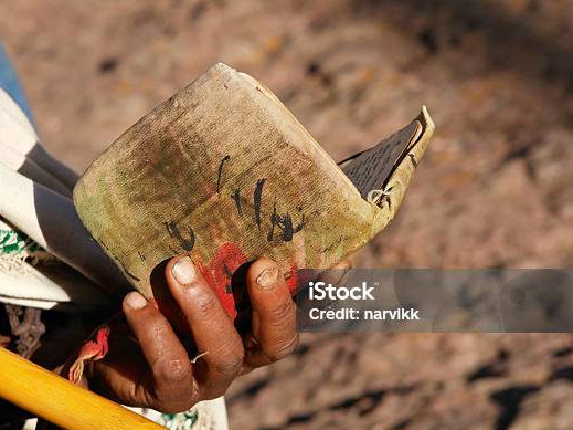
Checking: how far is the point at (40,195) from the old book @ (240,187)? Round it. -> approximately 13 cm
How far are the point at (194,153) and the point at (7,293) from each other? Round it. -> approximately 14 cm
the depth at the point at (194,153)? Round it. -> approximately 69 cm
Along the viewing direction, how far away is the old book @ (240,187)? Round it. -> approximately 70 cm
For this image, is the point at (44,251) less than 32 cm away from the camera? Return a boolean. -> false
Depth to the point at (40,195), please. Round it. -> approximately 78 cm
